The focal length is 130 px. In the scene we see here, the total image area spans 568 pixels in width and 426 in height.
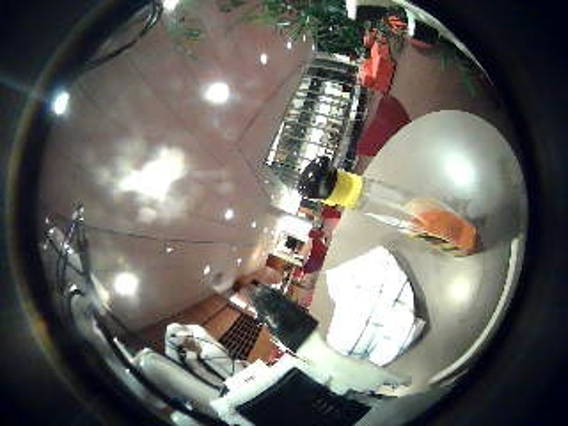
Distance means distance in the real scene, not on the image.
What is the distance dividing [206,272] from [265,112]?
16.205 feet

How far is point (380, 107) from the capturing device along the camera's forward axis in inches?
19.71

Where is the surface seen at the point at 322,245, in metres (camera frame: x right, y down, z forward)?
(0.526, 0.474, 1.734)

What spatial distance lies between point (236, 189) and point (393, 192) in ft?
12.53

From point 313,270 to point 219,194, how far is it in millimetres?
2631

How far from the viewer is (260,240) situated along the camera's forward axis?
617.6 cm

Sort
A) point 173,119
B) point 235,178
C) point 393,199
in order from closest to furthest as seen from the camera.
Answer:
point 393,199 → point 173,119 → point 235,178

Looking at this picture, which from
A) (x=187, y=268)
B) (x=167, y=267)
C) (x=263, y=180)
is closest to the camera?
(x=167, y=267)

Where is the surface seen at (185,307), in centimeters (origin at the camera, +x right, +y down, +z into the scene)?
(-262.5, 264.8, 261.4)

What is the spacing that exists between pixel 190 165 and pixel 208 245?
2.04 meters

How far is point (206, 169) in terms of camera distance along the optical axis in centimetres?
244.1

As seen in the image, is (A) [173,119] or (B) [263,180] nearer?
(A) [173,119]

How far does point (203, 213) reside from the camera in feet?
8.93

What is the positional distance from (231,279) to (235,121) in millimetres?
5268

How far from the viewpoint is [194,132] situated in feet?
6.08

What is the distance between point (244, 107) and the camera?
265.2cm

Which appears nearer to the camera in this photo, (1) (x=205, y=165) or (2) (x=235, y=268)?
(1) (x=205, y=165)

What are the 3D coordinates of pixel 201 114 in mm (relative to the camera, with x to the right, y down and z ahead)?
(-1410, -1669, 1812)

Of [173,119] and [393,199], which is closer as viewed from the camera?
[393,199]

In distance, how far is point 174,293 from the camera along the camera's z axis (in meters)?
2.25

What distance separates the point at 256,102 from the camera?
2.94 metres

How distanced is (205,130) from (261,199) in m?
3.34

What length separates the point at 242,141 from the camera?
10.232 ft
